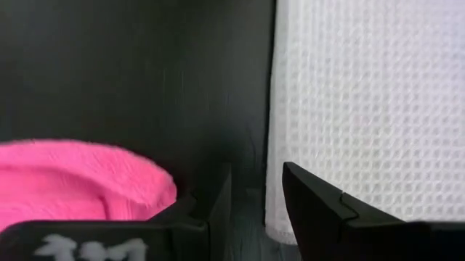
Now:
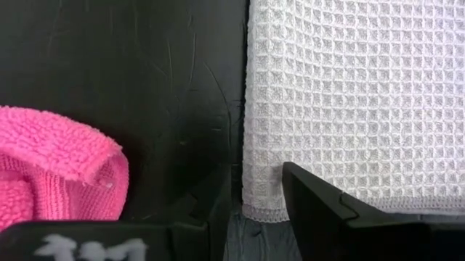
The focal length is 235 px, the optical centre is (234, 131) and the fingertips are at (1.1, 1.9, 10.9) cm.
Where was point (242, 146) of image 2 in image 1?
[266, 166]
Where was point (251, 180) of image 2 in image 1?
[274, 208]
